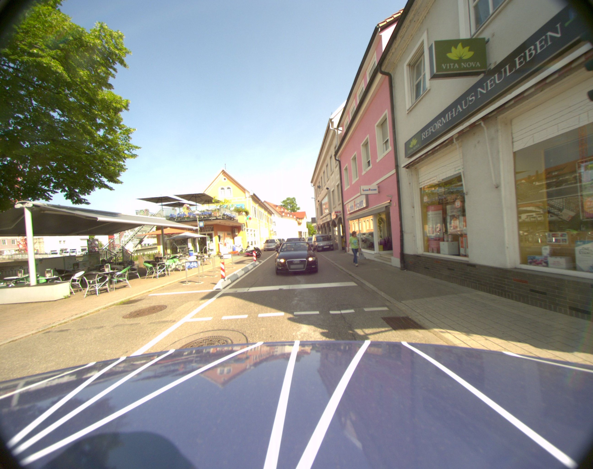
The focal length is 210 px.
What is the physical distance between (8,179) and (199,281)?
8.42 metres

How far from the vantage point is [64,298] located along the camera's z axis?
7113 millimetres

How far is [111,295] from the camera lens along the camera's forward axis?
7643mm

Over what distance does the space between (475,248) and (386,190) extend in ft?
15.6

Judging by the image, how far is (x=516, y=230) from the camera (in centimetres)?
388

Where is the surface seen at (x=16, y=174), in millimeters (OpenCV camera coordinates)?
(-9752, -2151, 7211)

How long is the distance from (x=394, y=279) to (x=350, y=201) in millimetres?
7428

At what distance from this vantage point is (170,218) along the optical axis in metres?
23.6

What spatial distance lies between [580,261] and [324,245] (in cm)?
1682

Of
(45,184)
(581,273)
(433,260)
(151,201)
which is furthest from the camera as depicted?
(151,201)

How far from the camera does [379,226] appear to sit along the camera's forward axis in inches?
484

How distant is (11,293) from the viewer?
22.4 feet

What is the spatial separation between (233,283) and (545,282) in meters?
8.02

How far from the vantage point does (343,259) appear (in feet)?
44.5

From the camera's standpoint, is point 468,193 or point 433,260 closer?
point 468,193

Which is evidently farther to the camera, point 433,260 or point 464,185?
point 433,260

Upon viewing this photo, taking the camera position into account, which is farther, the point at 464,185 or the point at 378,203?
the point at 378,203

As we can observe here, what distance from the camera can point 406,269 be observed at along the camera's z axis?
24.5ft

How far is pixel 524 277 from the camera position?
3.78 m

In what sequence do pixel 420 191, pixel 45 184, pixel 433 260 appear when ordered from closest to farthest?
pixel 433 260 < pixel 420 191 < pixel 45 184

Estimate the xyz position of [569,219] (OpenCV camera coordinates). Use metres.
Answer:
(4.74, -0.30, 3.63)

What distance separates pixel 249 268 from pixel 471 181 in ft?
31.2

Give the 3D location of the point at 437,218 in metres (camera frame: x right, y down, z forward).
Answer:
(4.33, -0.57, 6.46)
